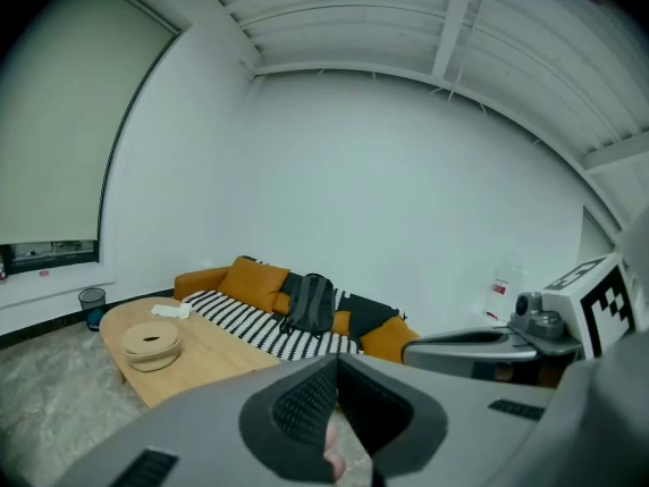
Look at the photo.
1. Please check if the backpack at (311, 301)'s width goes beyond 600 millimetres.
no
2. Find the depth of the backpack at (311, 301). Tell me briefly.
In this image, the depth of the backpack at (311, 301) is roughly 1.203 metres.
